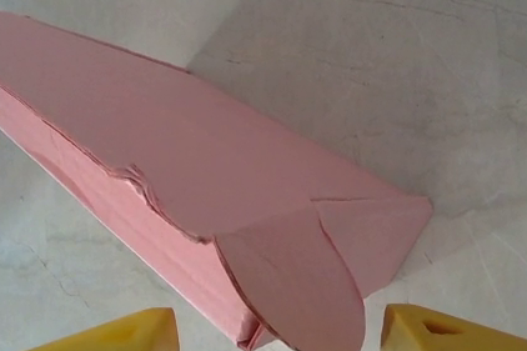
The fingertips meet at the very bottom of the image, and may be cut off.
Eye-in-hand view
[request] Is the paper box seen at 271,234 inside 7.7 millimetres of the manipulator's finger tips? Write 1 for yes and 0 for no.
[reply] 0
